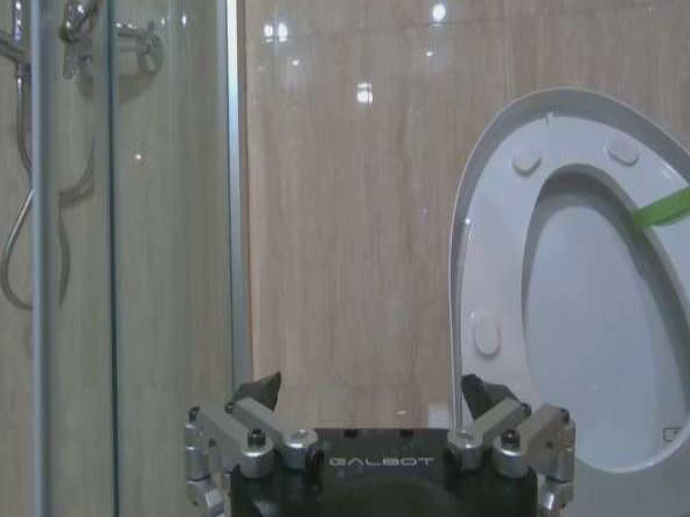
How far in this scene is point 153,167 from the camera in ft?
1.953

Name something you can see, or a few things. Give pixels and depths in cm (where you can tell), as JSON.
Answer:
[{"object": "raised lid", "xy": [587, 295], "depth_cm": 52.0}, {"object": "glass shower enclosure", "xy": [97, 273]}]

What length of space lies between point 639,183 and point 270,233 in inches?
26.48

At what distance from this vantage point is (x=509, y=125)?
566 mm

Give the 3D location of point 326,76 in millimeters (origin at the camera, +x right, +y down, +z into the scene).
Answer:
(-43, -304, 859)

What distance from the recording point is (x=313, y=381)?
0.834 metres

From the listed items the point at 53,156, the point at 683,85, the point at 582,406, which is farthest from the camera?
the point at 683,85

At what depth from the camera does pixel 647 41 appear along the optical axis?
78.5 centimetres

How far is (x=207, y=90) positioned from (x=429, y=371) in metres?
0.641

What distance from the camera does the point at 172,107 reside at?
0.663 m

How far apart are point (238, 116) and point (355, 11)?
314 mm

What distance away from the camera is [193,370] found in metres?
0.719

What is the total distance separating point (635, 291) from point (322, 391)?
0.584 m

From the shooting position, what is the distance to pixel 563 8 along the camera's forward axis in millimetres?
804

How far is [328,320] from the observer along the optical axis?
83.7 centimetres

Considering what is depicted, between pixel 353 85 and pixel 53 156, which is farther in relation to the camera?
pixel 353 85

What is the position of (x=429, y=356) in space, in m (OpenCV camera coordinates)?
(0.179, 0.160, 0.809)
